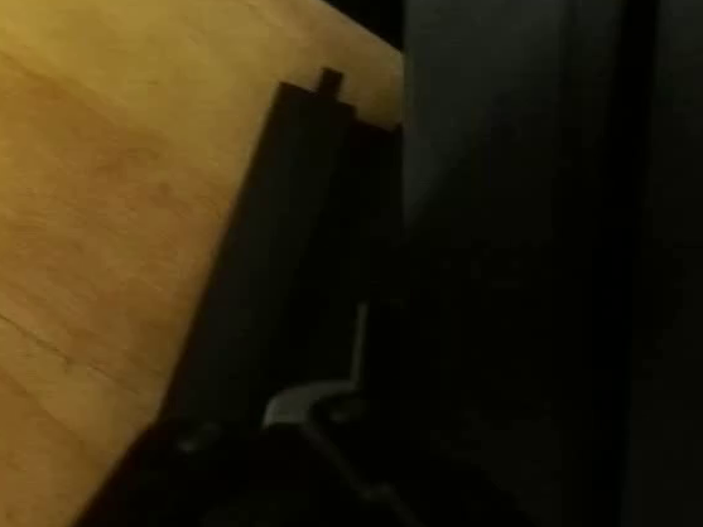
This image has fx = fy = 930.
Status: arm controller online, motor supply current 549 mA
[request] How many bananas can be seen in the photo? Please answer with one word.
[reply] Zero
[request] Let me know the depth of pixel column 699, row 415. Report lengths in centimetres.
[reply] 14.7 centimeters or so.
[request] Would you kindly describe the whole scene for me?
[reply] The photo is dim and slightly blurry, with a light wooden surface showing on the left. Dark objects fill the middle and the right side, and it is hard to tell exactly what they are. Near the bottom there is a small pale grey curved part among the dark shapes.
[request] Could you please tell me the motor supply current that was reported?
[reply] The reported motor supply current is 549 mA.
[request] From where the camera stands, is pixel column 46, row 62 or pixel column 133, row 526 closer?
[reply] Pixel column 133, row 526 is in front.
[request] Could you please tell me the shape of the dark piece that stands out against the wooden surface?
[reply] It is long and straight, with a roughly rectangular outline.
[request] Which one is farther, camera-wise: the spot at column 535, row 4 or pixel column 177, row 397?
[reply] Pixel column 177, row 397 lies farther out.
